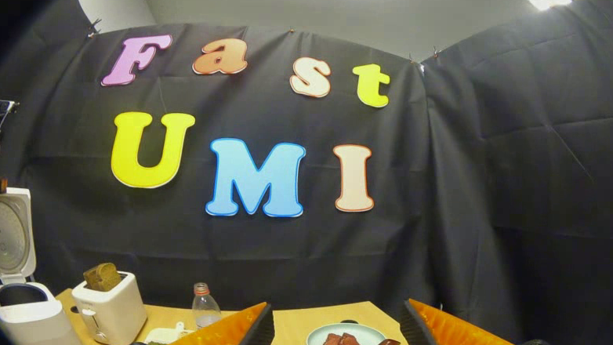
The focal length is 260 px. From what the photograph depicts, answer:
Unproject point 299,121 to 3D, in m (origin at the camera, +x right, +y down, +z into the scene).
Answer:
(-0.029, -0.228, 0.983)

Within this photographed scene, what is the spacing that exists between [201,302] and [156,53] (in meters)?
1.078

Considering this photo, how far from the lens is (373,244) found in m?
0.924

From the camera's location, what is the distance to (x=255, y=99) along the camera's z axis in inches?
37.51

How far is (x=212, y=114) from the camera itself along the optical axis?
0.890 meters

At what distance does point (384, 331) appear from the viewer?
1.709 ft

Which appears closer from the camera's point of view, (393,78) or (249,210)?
(249,210)

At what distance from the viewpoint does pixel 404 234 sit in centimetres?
94.5

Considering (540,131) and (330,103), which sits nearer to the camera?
(540,131)

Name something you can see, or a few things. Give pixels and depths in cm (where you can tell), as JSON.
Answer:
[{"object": "white toaster", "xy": [109, 314]}, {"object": "small tray", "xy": [165, 335], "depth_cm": 43.0}, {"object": "clear bottle", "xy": [205, 307]}]

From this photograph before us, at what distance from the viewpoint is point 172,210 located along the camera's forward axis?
786 millimetres

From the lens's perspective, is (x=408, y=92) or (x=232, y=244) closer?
(x=232, y=244)

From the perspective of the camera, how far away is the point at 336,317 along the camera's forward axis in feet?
2.078

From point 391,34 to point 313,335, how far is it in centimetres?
196.0

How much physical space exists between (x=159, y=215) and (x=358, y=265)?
2.542 feet

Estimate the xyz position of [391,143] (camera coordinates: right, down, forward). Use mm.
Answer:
(366, -147, 1047)

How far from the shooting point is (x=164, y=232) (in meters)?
0.761

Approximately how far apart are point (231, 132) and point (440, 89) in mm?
1000
